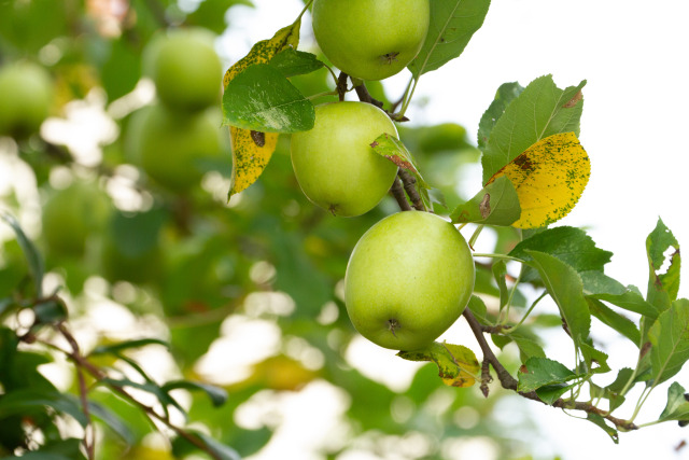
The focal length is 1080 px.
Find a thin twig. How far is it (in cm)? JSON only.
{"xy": [531, 394], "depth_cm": 55.8}
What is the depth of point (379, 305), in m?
0.546
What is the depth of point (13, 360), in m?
0.731
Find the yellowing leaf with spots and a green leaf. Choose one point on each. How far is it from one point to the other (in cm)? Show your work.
Yellowing leaf with spots: at (249, 139), depth: about 58.8 cm
Green leaf: at (532, 122), depth: about 57.0 cm
Offset across the image: about 15.2 cm
Depth offset = 58.8 - 57.0 = 1.8 cm
Total distance = sqrt(offset across the image^2 + depth offset^2) = sqrt(15.2^2 + 1.8^2) = 15.3 cm
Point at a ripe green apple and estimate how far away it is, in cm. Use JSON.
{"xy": [408, 280], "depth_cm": 54.4}
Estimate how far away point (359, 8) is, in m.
0.554
